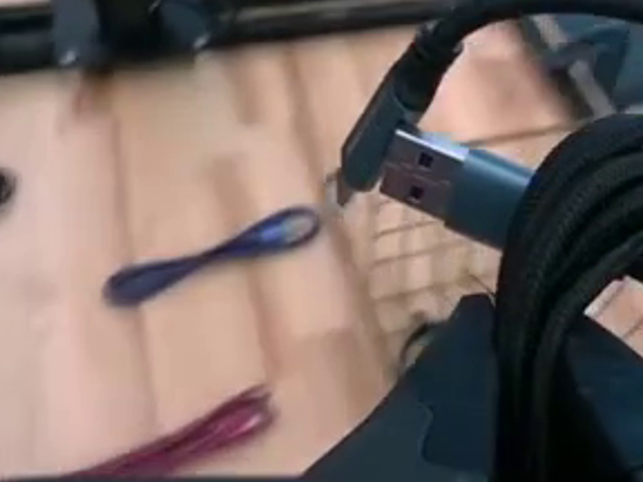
camera depth of point (x=224, y=248): 21.5 inches.
greater camera distance (point (x=416, y=79), point (x=603, y=50)): Point (x=603, y=50).
point (x=179, y=469) camera range: 17.9 inches.
point (x=349, y=284) camera depth: 21.0 inches.
range to point (x=206, y=52): 26.8 inches.
estimated depth of point (x=264, y=306): 20.6 inches.
